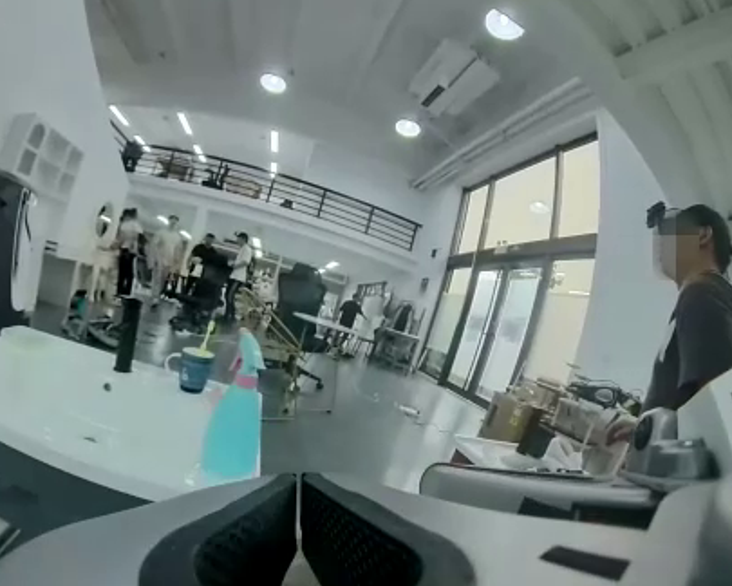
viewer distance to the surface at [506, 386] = 380 cm
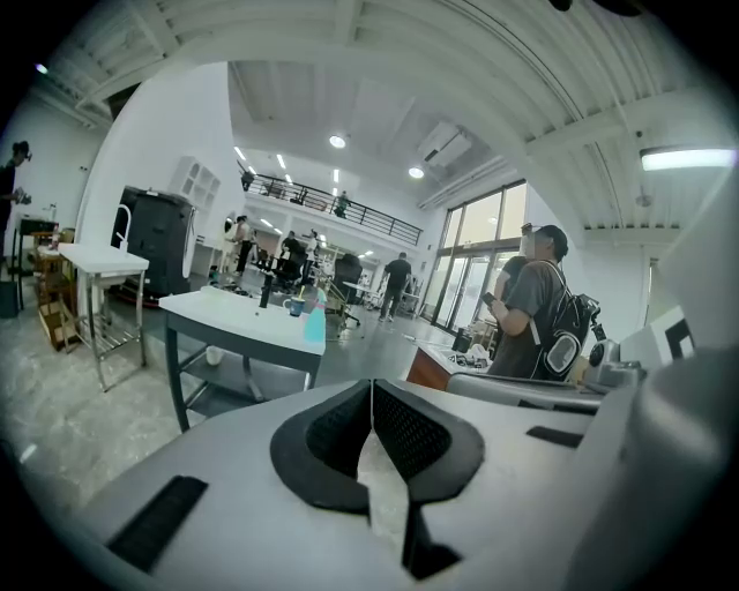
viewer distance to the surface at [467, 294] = 434 cm
